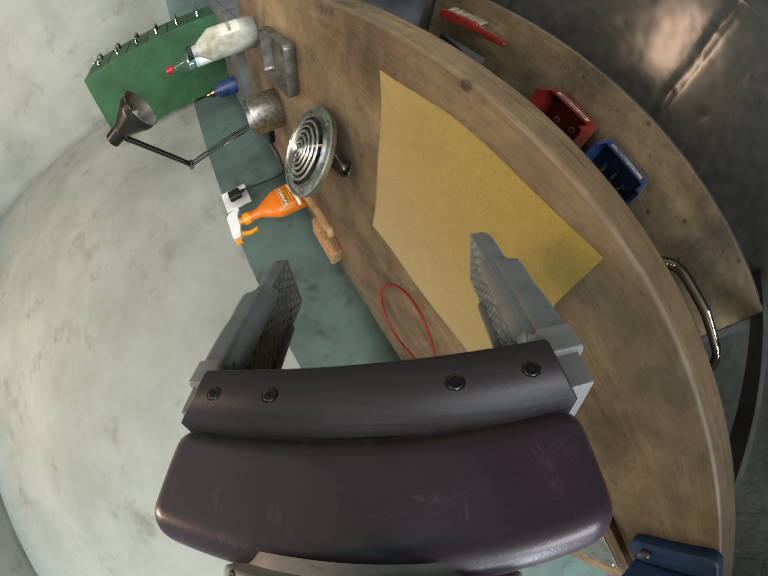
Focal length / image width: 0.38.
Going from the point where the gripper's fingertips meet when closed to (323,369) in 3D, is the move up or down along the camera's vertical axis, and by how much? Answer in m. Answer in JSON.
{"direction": "down", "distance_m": 0.030}

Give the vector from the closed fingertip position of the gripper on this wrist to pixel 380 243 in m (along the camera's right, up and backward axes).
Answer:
(-0.003, 0.058, -0.292)

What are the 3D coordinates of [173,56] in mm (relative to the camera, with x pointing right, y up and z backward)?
(-889, 978, -727)

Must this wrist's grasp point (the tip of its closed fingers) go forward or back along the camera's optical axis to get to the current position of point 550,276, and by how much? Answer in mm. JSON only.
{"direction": "forward", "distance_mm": 29}

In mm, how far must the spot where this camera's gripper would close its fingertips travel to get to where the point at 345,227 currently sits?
436

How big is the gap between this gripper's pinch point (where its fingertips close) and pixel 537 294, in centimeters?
8.3

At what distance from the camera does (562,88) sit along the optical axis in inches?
21.30

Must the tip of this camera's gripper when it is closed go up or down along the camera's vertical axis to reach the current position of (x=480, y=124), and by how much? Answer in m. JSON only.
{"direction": "up", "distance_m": 0.101}

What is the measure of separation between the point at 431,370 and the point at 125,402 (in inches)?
36.62

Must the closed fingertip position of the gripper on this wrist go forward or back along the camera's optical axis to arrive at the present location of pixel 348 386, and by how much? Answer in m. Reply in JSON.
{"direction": "back", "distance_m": 0.090}

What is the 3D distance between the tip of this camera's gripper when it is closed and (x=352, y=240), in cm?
42.9

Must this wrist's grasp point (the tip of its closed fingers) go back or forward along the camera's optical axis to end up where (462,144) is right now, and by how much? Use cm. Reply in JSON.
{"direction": "forward", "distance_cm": 4.1}

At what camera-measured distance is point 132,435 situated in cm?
52.0

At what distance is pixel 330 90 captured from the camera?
32.4 centimetres

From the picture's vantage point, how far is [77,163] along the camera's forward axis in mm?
810

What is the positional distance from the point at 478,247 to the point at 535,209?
0.075 metres

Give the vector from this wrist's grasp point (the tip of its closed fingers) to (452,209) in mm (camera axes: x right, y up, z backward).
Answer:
(63, 59, -95)

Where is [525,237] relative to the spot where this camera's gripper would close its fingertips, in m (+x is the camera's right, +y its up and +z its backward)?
(0.102, 0.025, -0.035)

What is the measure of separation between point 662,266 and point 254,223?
0.884 m

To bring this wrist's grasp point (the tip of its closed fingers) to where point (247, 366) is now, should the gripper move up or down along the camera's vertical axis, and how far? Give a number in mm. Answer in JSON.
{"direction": "down", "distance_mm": 39}
